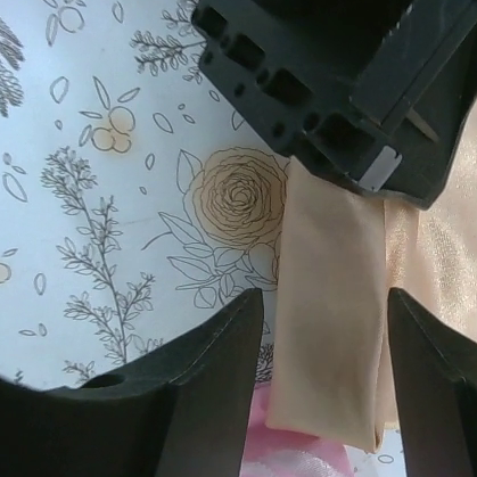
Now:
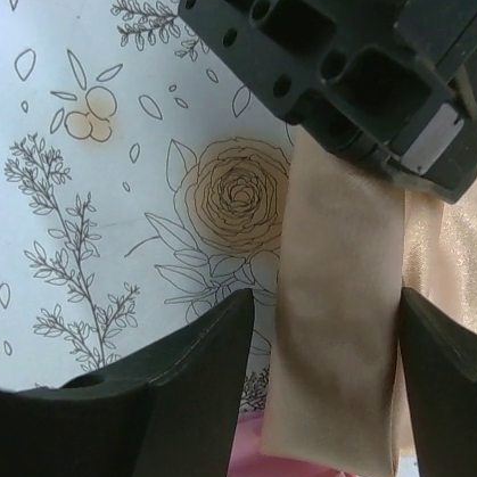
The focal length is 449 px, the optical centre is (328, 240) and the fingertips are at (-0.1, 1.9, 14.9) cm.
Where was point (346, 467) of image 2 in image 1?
[338, 438]
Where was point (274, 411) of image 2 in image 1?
[278, 390]
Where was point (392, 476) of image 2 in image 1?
[377, 446]
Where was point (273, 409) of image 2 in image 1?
[277, 388]
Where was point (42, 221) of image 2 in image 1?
[72, 220]
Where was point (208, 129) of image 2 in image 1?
[212, 140]
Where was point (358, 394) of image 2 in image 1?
[349, 376]
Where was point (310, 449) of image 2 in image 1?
[307, 422]
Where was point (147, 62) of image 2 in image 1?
[160, 85]
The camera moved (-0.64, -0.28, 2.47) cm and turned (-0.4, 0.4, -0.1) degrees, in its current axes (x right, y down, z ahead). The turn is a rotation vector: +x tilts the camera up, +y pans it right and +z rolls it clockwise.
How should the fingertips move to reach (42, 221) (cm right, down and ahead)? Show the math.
Match in image 1: (72, 220)
Lens distortion: small
With the camera's turn undone = (72, 220) rotated by (0.4, -0.4, 0.1) degrees = (68, 216)
Shift in x = 68 - 42 = 26 px
Pixels from centre = 68 - 328 = -260 px
Depth = (focal length · move right - pixels from centre · move ahead) / shift = (449 · (-0.64) - (-260) · 2.47) / 26 = (-287.36 - (-642.2)) / 26 = 354.84 / 26 = 13.6 cm
Right of the camera = (x - centre x) · depth / focal length = (42 - 328) · 13.6 / 449 = -8.7 cm
Down from the camera = (y - centre y) · depth / focal length = (221 - 240) · 13.6 / 449 = -0.6 cm
From the fingertips = (right, down, depth) - fingertips = (-8.7, -0.6, 13.6) - (-0.1, 1.9, 14.9) = (-8.6, -2.5, -1.3) cm
Between the fingers? no
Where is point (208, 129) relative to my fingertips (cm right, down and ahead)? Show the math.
Match in image 1: (212, 140)
Lens distortion: small
With the camera's turn undone = (212, 140) rotated by (0.4, -0.4, 0.1) degrees = (209, 136)
Shift in y = 136 - 129 = 7 px, too small to triangulate
Estimated depth ≈ 14.2 cm
Right of the camera = (x - centre x) · depth / focal length = (208 - 328) · 14.2 / 449 = -3.8 cm
Down from the camera = (y - centre y) · depth / focal length = (129 - 240) · 14.2 / 449 = -3.5 cm
From the fingertips = (right, down, depth) - fingertips = (-3.8, -3.5, 14.2) - (-0.1, 1.9, 14.9) = (-3.7, -5.4, -0.7) cm
Between the fingers? no
